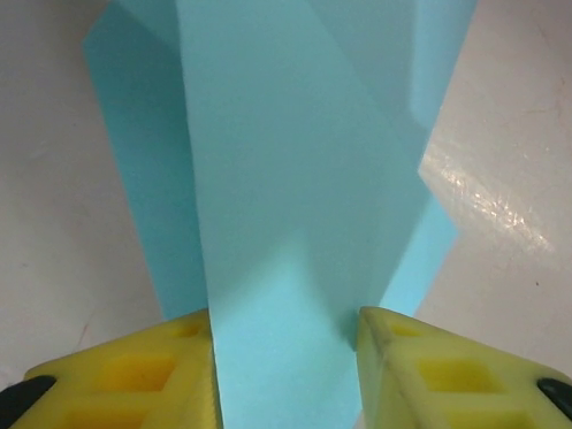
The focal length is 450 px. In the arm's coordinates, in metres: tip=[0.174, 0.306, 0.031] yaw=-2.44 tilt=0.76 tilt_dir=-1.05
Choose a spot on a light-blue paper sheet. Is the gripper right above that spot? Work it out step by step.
Light-blue paper sheet: at (355, 15)
Going straight down, the gripper lands at: (282, 326)
Offset right in the image ~ 0.021 m
Offset up in the image ~ 0.090 m
Image right, in the arm's axes = (cos(yaw), sin(yaw)) = (cos(-2.44), sin(-2.44)) = (-0.764, -0.645)
Image up, in the arm's axes = (-sin(yaw), cos(yaw)) = (0.645, -0.764)
Move = offset right * image right + offset up * image up = 0.021 * (-0.764, -0.645) + 0.090 * (0.645, -0.764) = (0.042, -0.082) m
Target = tip + move = (0.174, 0.306) + (0.042, -0.082) = (0.216, 0.224) m
Length of the move = sqrt(0.042**2 + (-0.082)**2) = 0.092 m
Lined up (within 0.02 m)? 0.092 >= 0.02, so no
